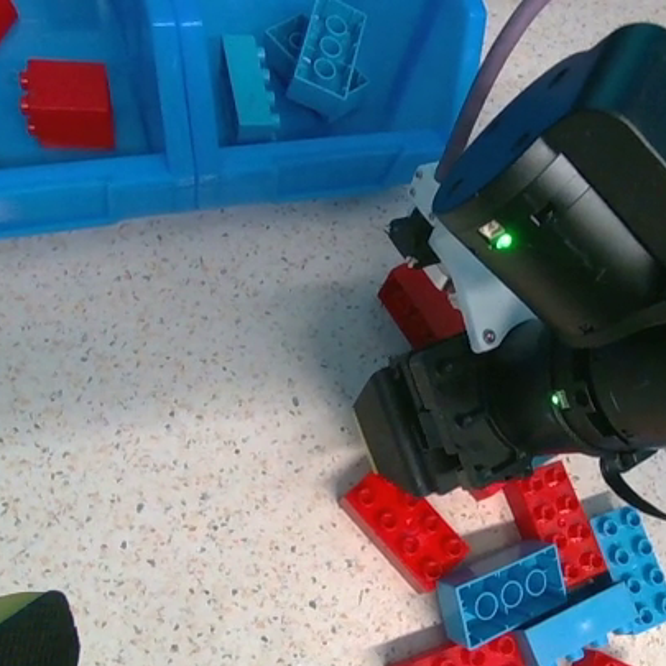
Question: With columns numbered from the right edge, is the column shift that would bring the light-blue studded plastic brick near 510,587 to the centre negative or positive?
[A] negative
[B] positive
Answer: [B]

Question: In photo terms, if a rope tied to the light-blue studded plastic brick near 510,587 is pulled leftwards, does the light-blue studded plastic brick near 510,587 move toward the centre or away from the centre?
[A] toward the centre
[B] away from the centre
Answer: [A]

